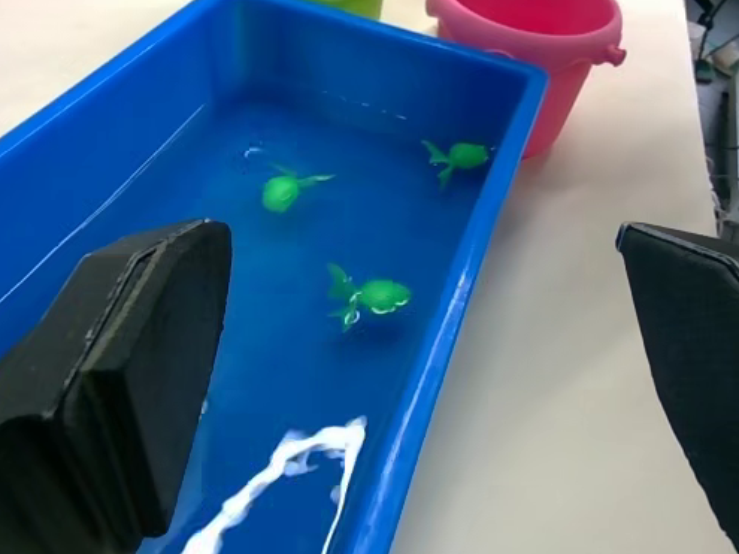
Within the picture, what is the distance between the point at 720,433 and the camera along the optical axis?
70 millimetres

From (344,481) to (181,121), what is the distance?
200 millimetres

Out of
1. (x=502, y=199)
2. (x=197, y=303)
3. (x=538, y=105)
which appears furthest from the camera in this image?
(x=538, y=105)

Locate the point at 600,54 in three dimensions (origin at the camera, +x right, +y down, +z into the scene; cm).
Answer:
(11.9, -11.4, 29.4)

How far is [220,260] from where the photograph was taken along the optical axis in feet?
0.298

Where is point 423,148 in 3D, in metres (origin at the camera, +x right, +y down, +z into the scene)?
(0.029, -0.070, 0.318)

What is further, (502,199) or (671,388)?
(502,199)

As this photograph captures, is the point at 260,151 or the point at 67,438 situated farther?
the point at 260,151

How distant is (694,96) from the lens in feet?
1.391

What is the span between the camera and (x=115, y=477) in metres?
0.062

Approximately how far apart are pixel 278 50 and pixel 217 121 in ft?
0.168

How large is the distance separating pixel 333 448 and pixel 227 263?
114 mm

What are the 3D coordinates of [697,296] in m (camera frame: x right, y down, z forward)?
(0.043, 0.003, 0.074)

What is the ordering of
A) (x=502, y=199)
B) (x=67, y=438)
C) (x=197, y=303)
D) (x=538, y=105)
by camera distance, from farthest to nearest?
1. (x=538, y=105)
2. (x=502, y=199)
3. (x=197, y=303)
4. (x=67, y=438)

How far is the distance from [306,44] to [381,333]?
172mm

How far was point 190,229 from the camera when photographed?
79mm

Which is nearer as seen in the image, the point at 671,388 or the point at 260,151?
the point at 671,388

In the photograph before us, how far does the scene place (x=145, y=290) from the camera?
6.6cm

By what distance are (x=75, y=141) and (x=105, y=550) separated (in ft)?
0.658

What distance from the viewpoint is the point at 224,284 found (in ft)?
0.309

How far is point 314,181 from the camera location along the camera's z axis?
0.294m

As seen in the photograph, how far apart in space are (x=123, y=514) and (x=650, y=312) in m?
0.076

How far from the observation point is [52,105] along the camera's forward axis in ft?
0.718
